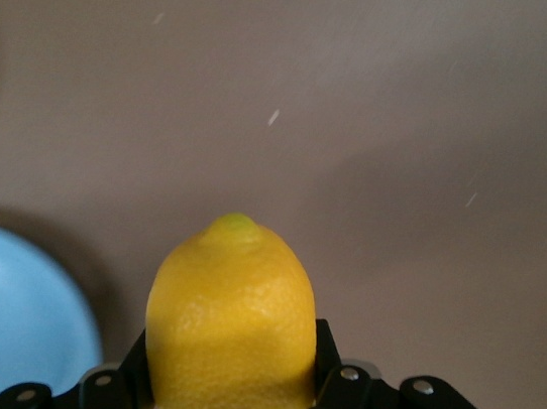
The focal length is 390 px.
- estimated depth of the spot at pixel (x=546, y=85) (centimetres): 28.5
- sensor-to-spot at pixel (x=177, y=267) distance (centimetres): 12.2
- d(the spot at pixel (x=9, y=384), the spot at pixel (x=42, y=153)) (centimetres): 17.5
- camera range to the spot at pixel (x=9, y=384) (centimetres): 28.6
